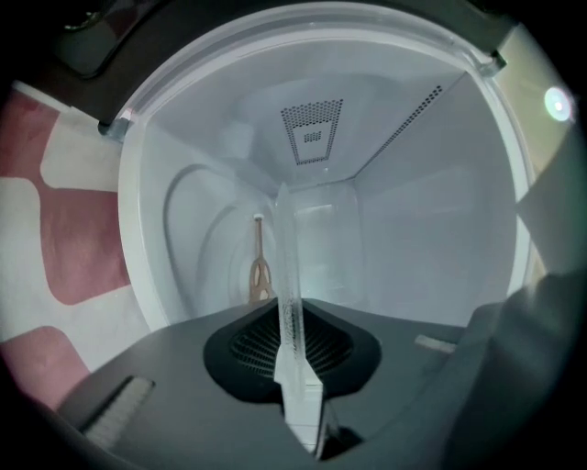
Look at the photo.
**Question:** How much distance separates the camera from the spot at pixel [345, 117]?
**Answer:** ~10.5 cm

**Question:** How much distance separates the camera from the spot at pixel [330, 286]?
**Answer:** ~28.7 cm

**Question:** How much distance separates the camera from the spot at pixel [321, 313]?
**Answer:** ~8.0 cm

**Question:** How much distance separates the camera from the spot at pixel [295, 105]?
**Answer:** ~9.0 cm

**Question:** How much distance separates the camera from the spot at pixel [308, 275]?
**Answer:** ~29.7 cm

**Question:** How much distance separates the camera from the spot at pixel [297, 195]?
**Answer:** ~28.8 cm

